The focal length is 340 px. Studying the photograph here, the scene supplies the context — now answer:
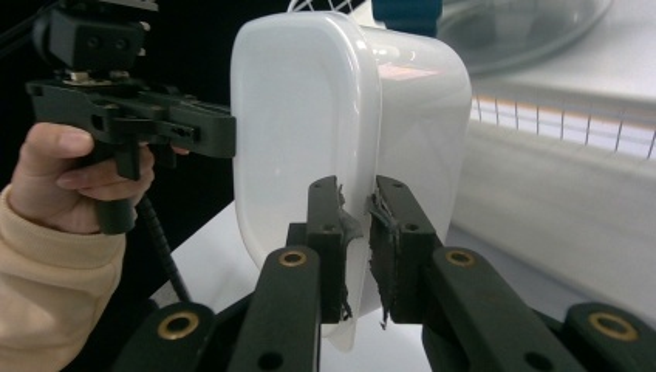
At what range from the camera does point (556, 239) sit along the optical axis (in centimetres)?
30.6

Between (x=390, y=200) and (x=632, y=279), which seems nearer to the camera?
(x=390, y=200)

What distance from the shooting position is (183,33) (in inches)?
39.52

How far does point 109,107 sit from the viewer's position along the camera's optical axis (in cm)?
17.9

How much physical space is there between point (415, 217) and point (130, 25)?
222mm

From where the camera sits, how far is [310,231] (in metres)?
0.08

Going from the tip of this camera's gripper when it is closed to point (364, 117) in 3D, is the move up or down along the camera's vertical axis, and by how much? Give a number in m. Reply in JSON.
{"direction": "up", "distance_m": 0.027}

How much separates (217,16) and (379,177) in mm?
1154

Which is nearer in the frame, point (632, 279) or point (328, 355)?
point (632, 279)

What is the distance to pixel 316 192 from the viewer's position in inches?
3.78

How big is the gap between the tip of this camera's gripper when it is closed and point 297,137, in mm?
60

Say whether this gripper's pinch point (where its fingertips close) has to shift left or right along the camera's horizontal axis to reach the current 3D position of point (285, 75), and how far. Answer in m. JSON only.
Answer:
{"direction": "left", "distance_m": 0.028}

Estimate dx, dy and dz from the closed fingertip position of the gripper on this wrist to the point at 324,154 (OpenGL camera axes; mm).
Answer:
(-10, 20, -28)

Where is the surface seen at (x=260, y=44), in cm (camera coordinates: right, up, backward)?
(-3.3, 7.0, -16.7)

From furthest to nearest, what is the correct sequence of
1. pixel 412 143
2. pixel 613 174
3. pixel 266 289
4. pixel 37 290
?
pixel 613 174 > pixel 37 290 > pixel 412 143 > pixel 266 289

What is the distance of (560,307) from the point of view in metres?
0.28

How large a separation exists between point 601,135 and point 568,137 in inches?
1.12

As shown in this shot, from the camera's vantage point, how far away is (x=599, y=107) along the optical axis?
16.7 centimetres

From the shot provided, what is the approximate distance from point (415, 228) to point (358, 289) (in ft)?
0.14

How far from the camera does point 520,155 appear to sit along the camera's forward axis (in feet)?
1.26

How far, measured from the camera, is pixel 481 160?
1.326 feet

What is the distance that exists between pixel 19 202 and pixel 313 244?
25.1cm

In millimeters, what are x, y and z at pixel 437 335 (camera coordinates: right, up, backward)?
(23, -31, -70)

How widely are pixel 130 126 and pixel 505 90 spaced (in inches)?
8.60

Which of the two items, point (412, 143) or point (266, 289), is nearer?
point (266, 289)

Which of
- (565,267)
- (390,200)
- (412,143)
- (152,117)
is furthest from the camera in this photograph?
(565,267)

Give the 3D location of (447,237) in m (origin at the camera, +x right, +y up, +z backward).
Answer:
(0.132, -0.057, -0.368)
